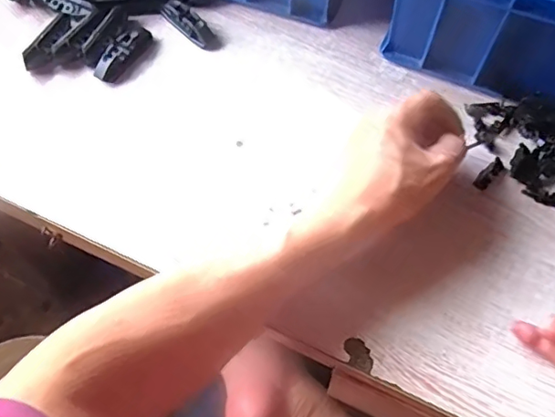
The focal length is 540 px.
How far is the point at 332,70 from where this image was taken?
532mm

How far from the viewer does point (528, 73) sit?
1.681 feet

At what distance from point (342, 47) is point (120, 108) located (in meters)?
0.229

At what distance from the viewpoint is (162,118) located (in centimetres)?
50.8

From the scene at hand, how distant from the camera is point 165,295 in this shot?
0.348 meters

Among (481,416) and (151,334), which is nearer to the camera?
(151,334)

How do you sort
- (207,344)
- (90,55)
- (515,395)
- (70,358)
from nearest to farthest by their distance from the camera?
(70,358)
(207,344)
(515,395)
(90,55)

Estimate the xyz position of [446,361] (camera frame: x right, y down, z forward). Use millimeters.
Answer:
(126, 114, 411)

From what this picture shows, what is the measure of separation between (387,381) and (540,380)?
0.354ft

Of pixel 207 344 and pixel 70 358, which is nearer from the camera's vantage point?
pixel 70 358

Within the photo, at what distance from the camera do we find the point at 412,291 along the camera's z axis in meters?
0.440

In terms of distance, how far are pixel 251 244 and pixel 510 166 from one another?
0.771 ft

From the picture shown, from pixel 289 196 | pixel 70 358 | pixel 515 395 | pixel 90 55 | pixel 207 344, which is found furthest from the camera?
pixel 90 55

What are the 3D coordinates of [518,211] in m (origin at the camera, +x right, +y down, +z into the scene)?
(0.202, 0.002, 0.462)

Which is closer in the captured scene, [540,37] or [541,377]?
[541,377]

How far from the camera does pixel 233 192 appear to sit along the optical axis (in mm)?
471

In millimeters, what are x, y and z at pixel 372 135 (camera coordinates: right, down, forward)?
(72, -56, 414)

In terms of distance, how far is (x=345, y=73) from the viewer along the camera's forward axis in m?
0.529

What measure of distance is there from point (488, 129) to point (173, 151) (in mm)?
287

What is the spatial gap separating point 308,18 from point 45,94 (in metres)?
0.277

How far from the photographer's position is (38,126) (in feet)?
1.733

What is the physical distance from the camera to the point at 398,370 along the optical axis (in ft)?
1.339
